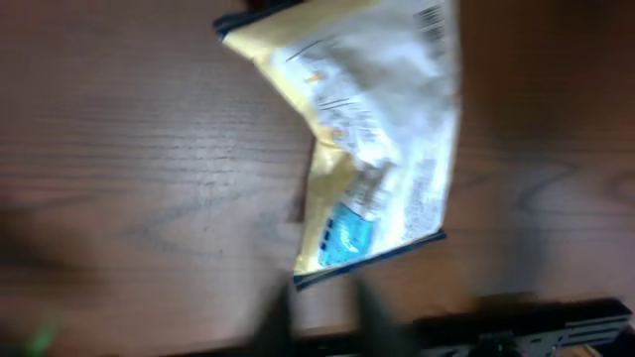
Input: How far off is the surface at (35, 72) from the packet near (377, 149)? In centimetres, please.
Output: Roughly 21.6 centimetres in a straight line.
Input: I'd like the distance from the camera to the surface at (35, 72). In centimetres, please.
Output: It's 18.5 centimetres away.
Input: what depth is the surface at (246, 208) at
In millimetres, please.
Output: It's roughly 258 millimetres from the lens.
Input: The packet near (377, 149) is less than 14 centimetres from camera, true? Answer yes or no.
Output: no
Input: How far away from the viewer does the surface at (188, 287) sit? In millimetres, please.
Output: 290 millimetres from the camera.
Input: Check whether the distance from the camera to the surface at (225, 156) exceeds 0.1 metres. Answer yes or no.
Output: yes
